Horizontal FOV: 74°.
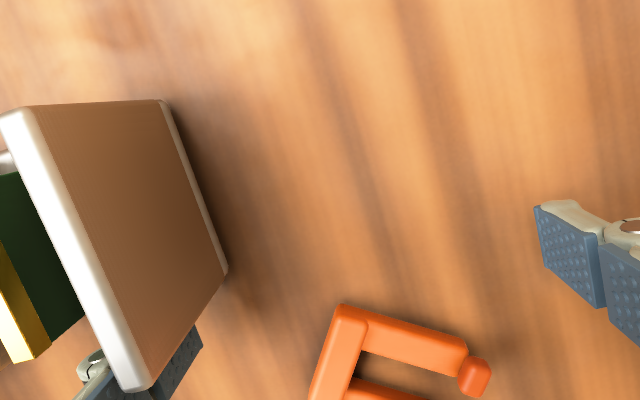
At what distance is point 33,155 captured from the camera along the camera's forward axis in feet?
0.33

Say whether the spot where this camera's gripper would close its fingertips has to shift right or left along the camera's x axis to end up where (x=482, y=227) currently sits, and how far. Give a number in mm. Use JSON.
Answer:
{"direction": "right", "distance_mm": 54}

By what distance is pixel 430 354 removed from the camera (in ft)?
0.60

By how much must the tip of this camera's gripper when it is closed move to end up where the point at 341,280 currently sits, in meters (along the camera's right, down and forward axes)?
(-0.004, 0.004, 0.023)

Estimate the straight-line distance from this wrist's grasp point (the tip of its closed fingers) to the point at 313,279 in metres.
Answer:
0.03

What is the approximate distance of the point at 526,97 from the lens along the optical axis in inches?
6.47

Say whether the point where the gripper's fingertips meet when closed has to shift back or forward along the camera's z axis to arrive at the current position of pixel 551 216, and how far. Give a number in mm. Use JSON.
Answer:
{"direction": "back", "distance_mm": 26}

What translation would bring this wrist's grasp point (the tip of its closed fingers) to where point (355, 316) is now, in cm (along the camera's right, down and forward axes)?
(0.1, 1.8, 1.5)

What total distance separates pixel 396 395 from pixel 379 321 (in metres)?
0.04

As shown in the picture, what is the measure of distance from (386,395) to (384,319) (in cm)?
3.7

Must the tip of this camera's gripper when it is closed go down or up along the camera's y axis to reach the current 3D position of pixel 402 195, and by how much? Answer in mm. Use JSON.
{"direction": "up", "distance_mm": 33}

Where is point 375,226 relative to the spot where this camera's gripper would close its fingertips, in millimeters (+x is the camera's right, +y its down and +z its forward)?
(10, -20, 15)

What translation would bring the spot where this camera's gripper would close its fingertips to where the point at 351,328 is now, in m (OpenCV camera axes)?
(-0.001, 0.022, 0.012)

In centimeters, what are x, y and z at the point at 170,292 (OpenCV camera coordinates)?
(-4.8, 3.0, 13.7)

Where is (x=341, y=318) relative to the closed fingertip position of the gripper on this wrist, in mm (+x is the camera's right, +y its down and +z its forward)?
(-5, 18, 12)

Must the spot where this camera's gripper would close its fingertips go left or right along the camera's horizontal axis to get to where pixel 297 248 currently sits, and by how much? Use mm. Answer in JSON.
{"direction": "left", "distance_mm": 24}

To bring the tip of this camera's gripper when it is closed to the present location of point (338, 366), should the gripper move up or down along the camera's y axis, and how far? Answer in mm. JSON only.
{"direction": "down", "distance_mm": 40}

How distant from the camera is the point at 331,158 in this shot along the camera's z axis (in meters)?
0.18

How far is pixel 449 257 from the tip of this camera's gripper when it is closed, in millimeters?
45

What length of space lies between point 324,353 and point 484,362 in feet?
0.22
